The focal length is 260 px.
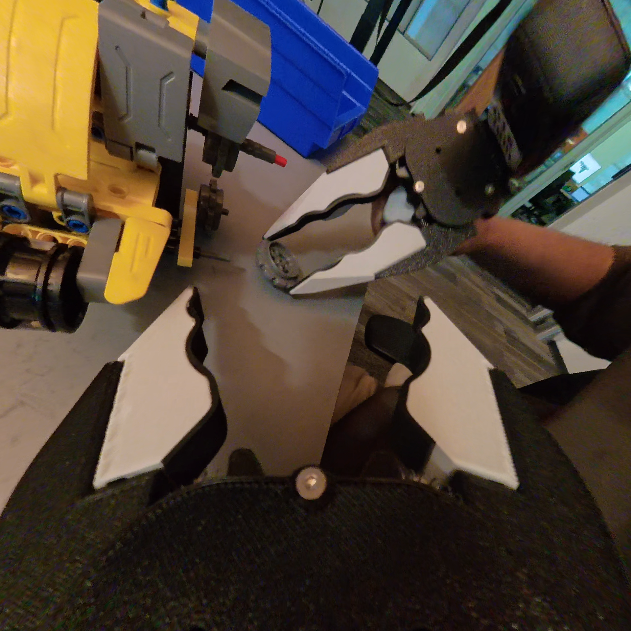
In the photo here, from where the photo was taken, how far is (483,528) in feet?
0.151

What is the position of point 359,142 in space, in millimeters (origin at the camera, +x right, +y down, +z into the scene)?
(30, -120, 183)

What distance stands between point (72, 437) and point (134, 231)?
68mm

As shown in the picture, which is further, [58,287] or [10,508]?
[58,287]

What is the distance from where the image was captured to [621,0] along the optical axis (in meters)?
3.142

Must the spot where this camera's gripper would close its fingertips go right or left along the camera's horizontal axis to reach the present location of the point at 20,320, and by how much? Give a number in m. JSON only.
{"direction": "left", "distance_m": 0.094}

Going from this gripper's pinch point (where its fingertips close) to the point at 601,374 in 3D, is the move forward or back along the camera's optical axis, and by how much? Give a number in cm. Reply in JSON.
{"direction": "forward", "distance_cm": 2.4}

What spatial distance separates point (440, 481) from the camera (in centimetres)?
6.4

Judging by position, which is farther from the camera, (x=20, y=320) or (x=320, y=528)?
(x=20, y=320)

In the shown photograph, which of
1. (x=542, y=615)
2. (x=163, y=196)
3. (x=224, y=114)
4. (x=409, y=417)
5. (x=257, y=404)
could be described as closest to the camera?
(x=542, y=615)

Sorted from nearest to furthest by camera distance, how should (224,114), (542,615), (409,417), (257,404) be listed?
(542,615) < (409,417) < (224,114) < (257,404)

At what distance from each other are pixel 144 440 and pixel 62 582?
0.95 inches

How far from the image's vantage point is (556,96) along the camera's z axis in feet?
0.315

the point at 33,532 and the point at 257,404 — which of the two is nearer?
the point at 33,532

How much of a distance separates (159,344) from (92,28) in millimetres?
90

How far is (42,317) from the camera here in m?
0.081

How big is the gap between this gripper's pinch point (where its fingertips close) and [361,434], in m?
0.116

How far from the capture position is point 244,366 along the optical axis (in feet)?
0.563

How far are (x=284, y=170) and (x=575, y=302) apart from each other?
37.1cm

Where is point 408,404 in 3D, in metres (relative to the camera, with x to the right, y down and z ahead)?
(0.026, 0.024, 0.073)

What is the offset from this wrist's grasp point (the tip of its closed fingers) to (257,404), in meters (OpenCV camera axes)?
(-0.036, 0.069, 0.010)

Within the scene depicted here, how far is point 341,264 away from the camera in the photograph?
0.189 meters

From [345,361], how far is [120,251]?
16.6cm

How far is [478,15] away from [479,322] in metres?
5.268

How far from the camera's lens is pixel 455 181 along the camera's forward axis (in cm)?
17.4

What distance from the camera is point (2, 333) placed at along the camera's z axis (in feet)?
0.401

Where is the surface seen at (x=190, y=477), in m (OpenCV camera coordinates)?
(-0.030, 0.039, 0.064)
